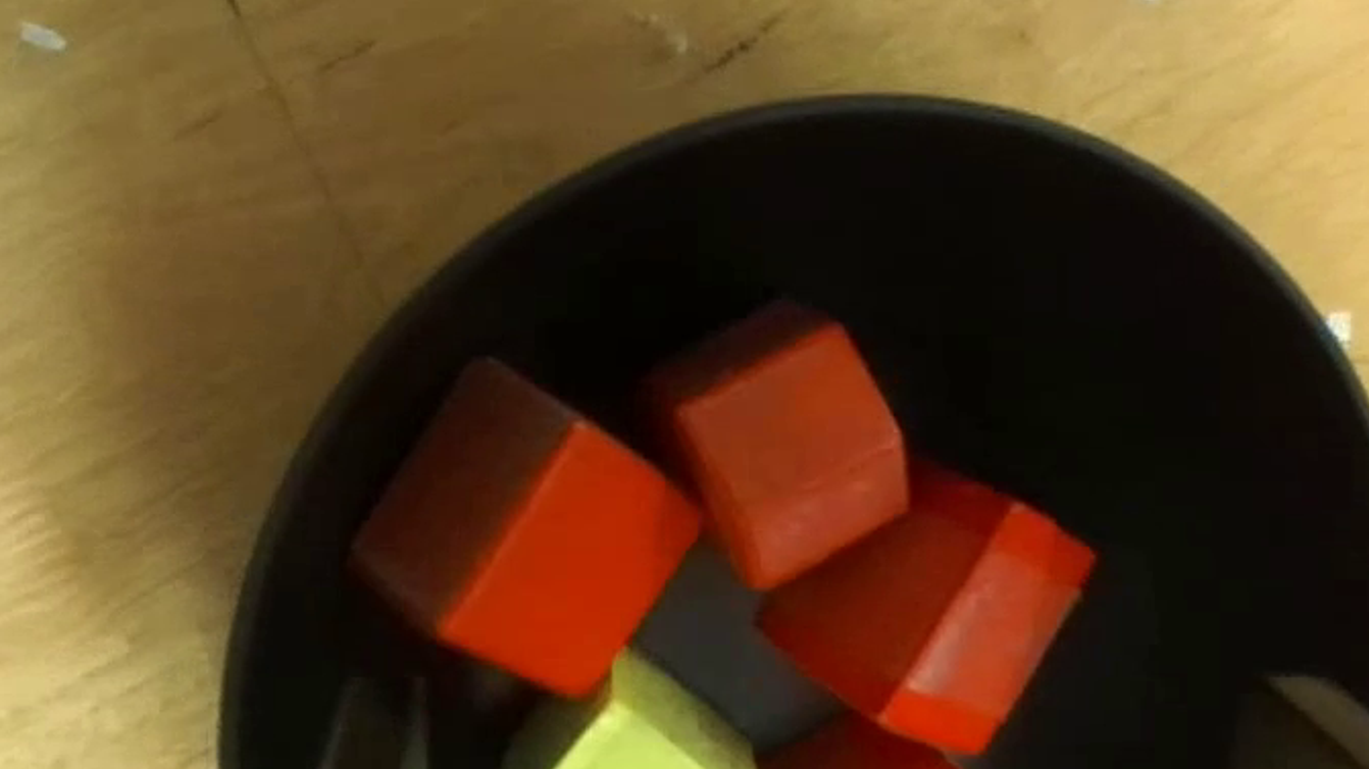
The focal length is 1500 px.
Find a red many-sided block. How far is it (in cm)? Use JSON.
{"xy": [527, 537], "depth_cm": 21.2}
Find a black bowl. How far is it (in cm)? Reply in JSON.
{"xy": [1114, 374], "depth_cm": 24.0}
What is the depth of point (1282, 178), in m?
0.266
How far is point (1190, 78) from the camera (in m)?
0.259
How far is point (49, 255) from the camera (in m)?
0.234
